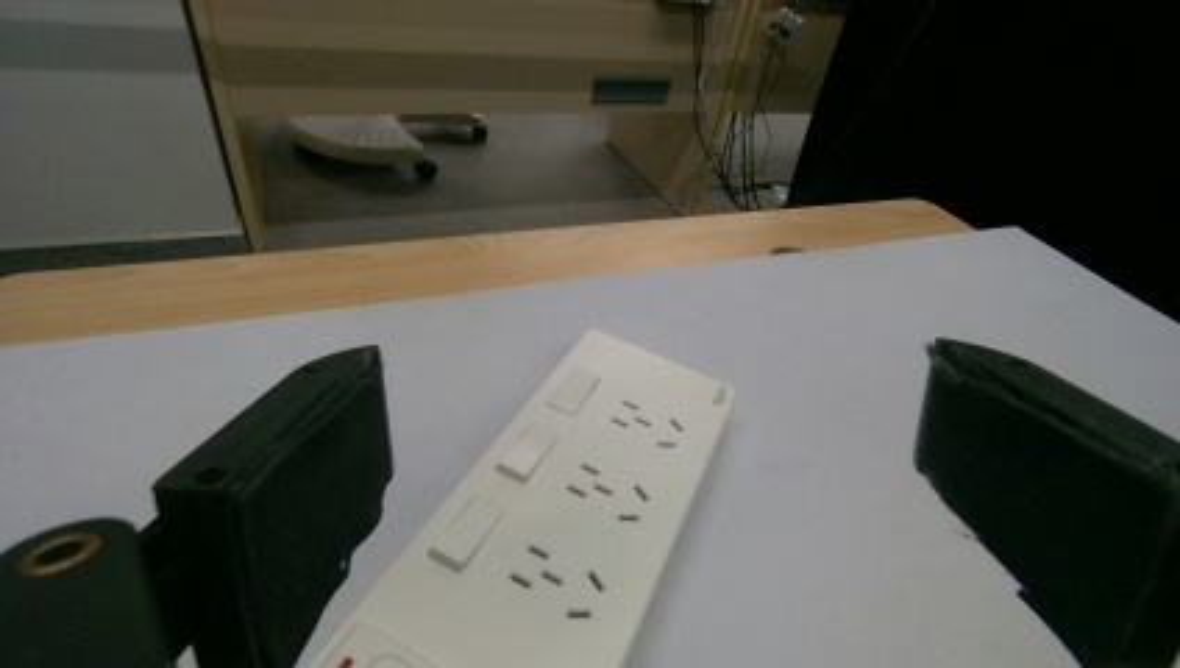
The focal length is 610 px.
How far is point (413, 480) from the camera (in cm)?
26.7
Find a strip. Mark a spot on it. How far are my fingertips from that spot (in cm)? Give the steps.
Where the fingertips would meet: at (642, 374), depth: about 11.4 cm
Strip: at (569, 502), depth: about 24.0 cm
Forward = object depth - fingertip depth = 24.0 - 11.4 = 12.6 cm
Right of the fingertips: about -1.8 cm
Down from the fingertips: about 5.9 cm
Distance = sqrt(forward^2 + right^2 + down^2) = sqrt(12.6^2 + (-1.8)^2 + 5.9^2) = 14.0 cm
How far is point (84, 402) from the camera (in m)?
0.27
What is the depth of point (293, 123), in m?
1.78
